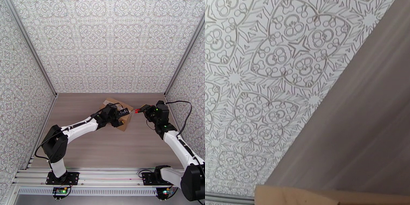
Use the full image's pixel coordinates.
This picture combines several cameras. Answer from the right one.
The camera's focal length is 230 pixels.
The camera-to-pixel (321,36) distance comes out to 46.2 cm.
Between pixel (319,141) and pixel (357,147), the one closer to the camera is pixel (357,147).
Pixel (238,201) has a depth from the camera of 86.8 cm.
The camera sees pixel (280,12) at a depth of 41.1 cm.
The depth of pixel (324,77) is 53.9 cm.
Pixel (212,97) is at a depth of 52.3 cm.
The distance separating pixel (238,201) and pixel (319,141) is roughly 57.2 cm.
